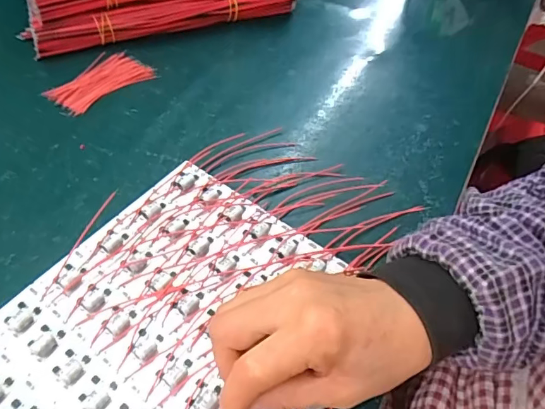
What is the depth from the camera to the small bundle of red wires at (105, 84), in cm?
46.8
